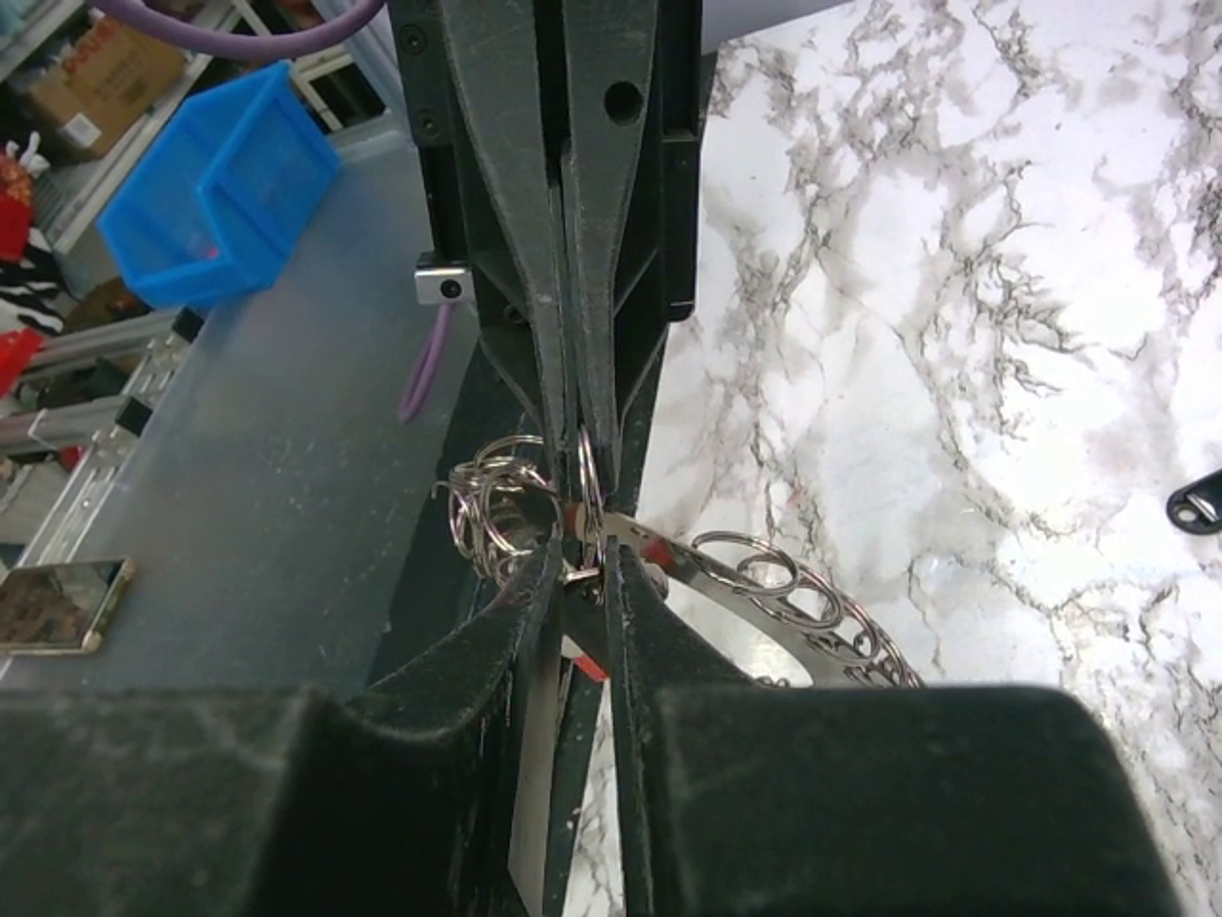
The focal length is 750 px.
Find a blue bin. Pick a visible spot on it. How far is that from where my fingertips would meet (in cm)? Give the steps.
Where the fingertips would meet: at (585, 562), depth ≈ 14.9 cm
Blue bin: at (188, 237), depth ≈ 81.4 cm
Forward = object depth - fingertip depth = 81.4 - 14.9 = 66.5 cm
Right of the fingertips ≈ -46.3 cm
Down from the fingertips ≈ -26.6 cm
Total distance = √(forward² + right² + down²) = √(66.5² + (-46.3)² + (-26.6)²) = 85.3 cm
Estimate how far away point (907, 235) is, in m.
0.454
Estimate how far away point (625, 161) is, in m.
0.155
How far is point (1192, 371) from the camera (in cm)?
34.1
